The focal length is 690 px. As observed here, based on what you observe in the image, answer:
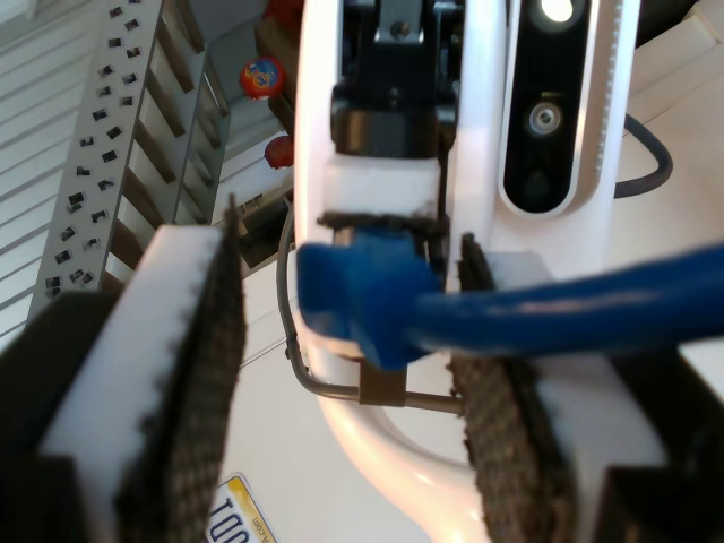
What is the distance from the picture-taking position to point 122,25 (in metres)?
2.984

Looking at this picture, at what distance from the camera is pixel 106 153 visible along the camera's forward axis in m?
3.002

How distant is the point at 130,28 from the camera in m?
2.987

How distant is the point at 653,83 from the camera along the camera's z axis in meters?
1.724

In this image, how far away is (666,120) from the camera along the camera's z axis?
1.686m

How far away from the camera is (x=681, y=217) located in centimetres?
159.2

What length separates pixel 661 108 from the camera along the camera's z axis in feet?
5.572

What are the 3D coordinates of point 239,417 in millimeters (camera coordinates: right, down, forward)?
(-278, 317, 1470)

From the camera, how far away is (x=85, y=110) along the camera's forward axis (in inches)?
117.70

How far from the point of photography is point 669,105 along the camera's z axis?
66.97 inches
